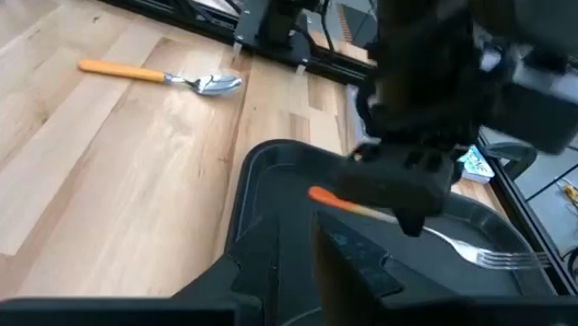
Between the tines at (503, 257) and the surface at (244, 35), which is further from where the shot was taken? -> The surface at (244, 35) is the farther one.
